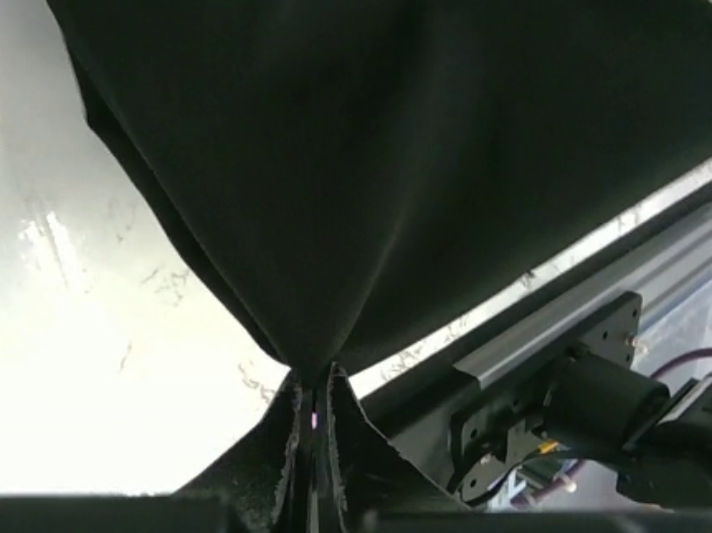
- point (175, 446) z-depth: 247 millimeters
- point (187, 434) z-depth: 250 millimeters
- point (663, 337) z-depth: 554 millimeters
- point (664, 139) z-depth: 215 millimeters
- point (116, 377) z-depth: 222 millimeters
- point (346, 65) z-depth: 211 millimeters
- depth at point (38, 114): 181 millimeters
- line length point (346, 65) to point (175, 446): 155 millimeters
